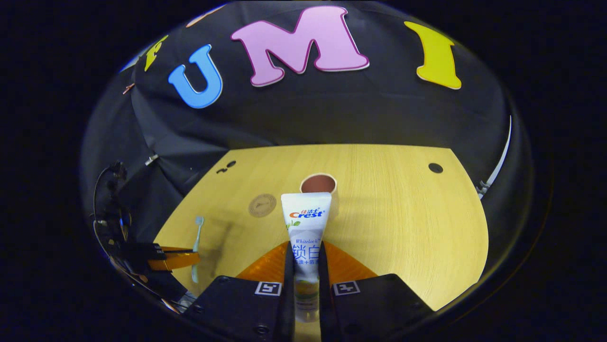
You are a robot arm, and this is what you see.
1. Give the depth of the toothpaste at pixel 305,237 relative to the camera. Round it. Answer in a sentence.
The distance between the lens and the toothpaste at pixel 305,237 is 5 in.
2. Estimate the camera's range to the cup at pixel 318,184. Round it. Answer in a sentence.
Seen from the camera, the cup at pixel 318,184 lies at a depth of 14 in.
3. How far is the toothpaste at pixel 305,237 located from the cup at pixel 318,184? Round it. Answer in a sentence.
The straight-line distance between the toothpaste at pixel 305,237 and the cup at pixel 318,184 is 9 in.
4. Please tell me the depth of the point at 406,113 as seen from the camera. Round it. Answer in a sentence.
Along the camera's viewing axis, the point at 406,113 is 15 in out.
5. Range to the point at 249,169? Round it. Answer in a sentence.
The point at 249,169 is at a depth of 25 in.
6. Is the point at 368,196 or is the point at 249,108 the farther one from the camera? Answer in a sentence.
Of the point at 368,196 and the point at 249,108, the more distant from the viewpoint is the point at 249,108.
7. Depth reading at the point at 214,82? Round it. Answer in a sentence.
The point at 214,82 appears at a camera distance of 15 in.
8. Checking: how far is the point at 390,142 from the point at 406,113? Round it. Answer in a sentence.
The Euclidean distance from the point at 390,142 to the point at 406,113 measures 6 in.
